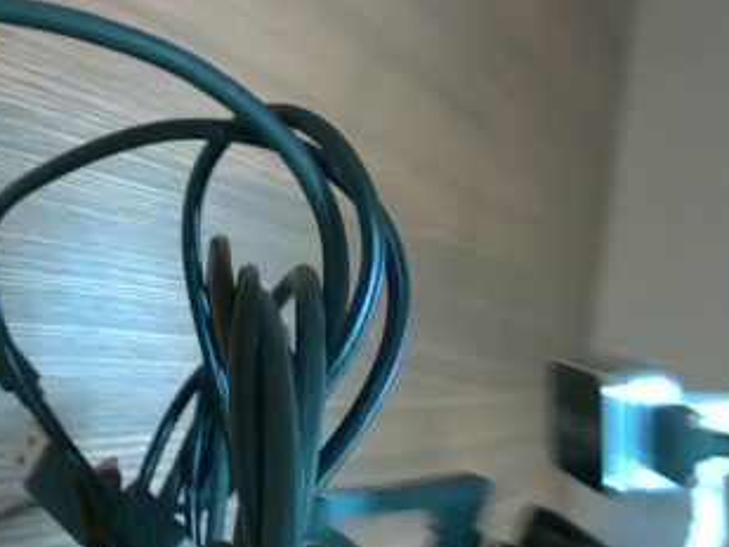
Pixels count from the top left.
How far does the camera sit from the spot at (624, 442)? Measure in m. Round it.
The spot at (624, 442) lies at roughly 0.25 m from the camera.
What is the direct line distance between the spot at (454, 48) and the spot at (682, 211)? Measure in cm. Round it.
The spot at (454, 48) and the spot at (682, 211) are 47 cm apart.
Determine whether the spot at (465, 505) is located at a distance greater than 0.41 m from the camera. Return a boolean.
false
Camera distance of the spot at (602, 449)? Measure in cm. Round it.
From the viewpoint of this photo, the spot at (602, 449) is 25 cm away.
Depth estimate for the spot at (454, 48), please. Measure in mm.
The spot at (454, 48) lies at roughly 572 mm from the camera.
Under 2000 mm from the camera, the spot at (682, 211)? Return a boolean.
true
